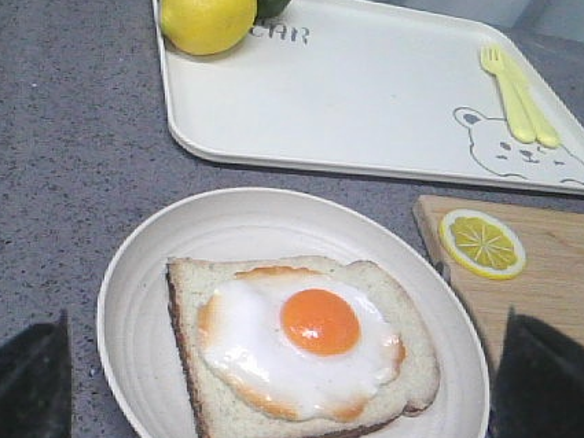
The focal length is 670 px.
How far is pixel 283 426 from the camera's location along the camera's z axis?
303 millimetres

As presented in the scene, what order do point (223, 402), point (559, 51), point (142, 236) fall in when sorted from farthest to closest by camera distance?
point (559, 51)
point (142, 236)
point (223, 402)

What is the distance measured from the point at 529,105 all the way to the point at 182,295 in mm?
432

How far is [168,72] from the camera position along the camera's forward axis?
504 millimetres

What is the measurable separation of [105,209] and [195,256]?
62 millimetres

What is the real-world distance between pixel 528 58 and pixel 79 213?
541mm

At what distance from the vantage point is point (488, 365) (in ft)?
1.236

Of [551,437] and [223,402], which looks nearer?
[551,437]

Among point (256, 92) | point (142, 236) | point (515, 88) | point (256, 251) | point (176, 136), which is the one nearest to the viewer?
point (142, 236)

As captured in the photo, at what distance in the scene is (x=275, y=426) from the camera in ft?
0.992

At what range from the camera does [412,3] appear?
31.50 inches

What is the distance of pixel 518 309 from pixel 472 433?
116 millimetres

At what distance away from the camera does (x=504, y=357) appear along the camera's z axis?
0.103 metres

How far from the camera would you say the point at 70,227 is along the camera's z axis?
372mm

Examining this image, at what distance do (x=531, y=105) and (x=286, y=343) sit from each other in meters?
0.419

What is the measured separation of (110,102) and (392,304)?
0.237 meters

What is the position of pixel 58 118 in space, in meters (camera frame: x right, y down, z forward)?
(-0.151, -0.065, 0.433)

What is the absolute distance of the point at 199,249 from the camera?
380mm

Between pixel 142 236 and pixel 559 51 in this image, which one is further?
pixel 559 51

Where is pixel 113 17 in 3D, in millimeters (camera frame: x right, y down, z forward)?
(-144, -163, 541)

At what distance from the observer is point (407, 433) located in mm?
335

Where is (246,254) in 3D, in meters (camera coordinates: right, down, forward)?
(-0.026, 0.021, 0.392)

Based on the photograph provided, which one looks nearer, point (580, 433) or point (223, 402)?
point (580, 433)
